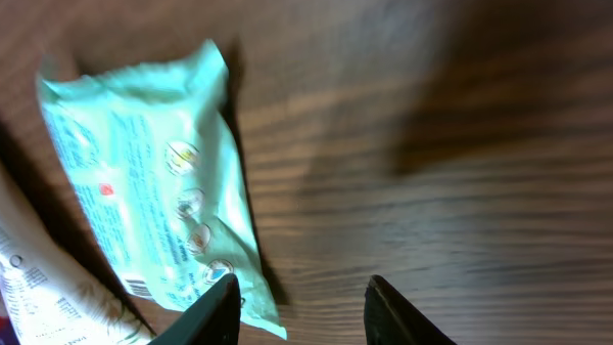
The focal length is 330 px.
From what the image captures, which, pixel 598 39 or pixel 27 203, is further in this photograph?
pixel 27 203

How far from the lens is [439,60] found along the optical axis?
0.093 metres

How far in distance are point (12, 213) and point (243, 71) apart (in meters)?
0.149

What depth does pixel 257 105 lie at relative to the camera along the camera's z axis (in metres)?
0.117

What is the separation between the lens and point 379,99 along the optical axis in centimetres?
10.3

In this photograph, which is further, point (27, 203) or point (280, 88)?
point (27, 203)

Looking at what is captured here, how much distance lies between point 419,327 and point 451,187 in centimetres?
5.8

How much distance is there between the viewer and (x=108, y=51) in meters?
0.127

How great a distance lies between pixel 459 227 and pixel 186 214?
0.316 feet

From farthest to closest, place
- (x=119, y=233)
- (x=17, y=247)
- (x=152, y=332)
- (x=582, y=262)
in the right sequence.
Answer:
(x=152, y=332)
(x=17, y=247)
(x=119, y=233)
(x=582, y=262)

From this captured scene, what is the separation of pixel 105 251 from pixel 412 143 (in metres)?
0.133

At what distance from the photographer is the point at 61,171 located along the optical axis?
0.171m

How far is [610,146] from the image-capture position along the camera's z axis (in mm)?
91

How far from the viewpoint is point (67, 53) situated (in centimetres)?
13.3

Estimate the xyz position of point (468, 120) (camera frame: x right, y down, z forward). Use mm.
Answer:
(48, -15, 98)

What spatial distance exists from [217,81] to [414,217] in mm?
81

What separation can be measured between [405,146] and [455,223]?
3.3cm

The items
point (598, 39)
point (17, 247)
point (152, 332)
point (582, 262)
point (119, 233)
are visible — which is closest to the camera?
point (598, 39)

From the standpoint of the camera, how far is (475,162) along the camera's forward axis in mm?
103

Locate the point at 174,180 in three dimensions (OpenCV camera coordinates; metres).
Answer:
(-0.045, 0.003, 0.112)

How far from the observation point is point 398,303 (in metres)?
0.074

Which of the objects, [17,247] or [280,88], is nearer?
[280,88]

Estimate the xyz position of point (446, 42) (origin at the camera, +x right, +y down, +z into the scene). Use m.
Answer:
(0.038, -0.036, 0.091)
